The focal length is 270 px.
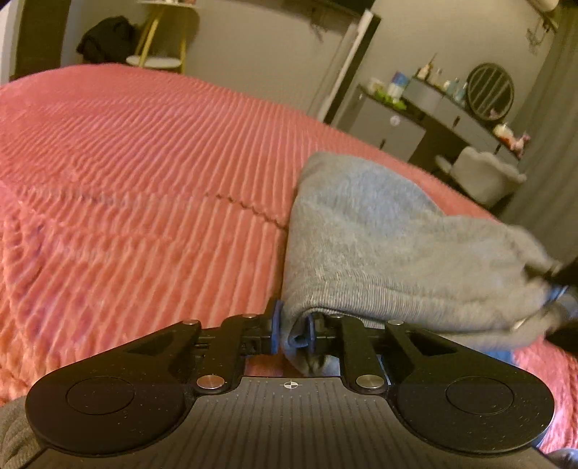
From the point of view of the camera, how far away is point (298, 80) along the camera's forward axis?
155.5 centimetres

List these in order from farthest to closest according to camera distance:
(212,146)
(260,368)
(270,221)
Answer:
(212,146) > (270,221) > (260,368)

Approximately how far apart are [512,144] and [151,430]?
219.5 centimetres

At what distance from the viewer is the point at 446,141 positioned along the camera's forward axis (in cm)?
134.0

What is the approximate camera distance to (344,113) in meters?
1.43

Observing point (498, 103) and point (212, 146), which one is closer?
point (212, 146)

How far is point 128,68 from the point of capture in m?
0.46

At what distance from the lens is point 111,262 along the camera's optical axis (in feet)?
0.57

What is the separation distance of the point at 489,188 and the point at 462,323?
1.46m

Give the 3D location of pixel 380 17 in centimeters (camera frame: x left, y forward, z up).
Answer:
(-48.7, 103.6, 120.8)

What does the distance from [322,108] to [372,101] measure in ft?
1.17

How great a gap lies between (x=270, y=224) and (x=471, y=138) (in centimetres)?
159.0

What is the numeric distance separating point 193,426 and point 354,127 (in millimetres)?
1481

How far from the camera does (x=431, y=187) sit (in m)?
0.57

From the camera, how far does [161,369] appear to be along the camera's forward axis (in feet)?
0.20

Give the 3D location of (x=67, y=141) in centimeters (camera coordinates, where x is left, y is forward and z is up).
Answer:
(28.0, 23.5, 12.3)

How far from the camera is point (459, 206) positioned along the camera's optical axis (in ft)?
1.91

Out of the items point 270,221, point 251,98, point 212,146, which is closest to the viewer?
point 270,221

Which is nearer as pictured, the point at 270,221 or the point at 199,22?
the point at 270,221

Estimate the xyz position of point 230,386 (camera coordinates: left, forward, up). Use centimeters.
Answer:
(1.5, 6.1, -3.8)

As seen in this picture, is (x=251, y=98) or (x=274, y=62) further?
(x=274, y=62)

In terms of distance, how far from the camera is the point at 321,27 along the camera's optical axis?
1.30 metres

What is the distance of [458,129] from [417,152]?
0.30 meters
